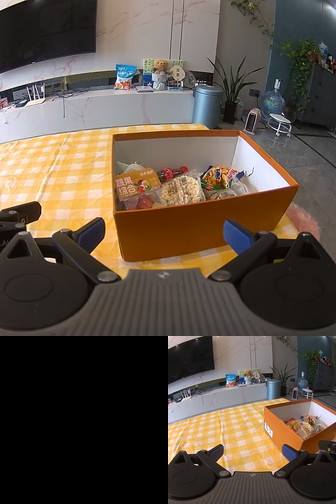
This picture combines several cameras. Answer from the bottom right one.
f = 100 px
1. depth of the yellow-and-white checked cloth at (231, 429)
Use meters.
~0.420 m
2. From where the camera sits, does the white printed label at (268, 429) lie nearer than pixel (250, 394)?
Yes
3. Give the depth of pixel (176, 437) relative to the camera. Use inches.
~14.9 in
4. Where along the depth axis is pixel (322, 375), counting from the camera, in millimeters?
~1932 mm
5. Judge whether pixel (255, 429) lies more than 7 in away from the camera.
Yes
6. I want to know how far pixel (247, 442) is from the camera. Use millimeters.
~346 mm
